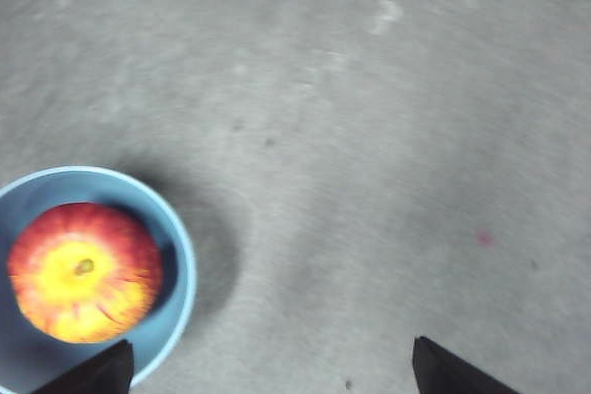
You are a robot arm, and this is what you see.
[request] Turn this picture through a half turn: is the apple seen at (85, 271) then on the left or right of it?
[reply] right
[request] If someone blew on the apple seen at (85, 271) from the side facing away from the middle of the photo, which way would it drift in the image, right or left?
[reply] right
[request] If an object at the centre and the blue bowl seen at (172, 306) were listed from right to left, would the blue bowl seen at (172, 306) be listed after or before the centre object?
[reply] after
